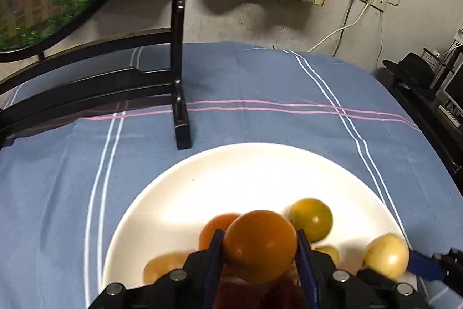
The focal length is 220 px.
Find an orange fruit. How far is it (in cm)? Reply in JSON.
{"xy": [259, 242], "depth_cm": 9.6}
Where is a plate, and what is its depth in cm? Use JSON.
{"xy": [241, 178], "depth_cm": 19.5}
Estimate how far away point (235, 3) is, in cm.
63.3
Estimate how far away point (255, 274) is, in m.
0.096
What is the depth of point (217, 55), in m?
0.337
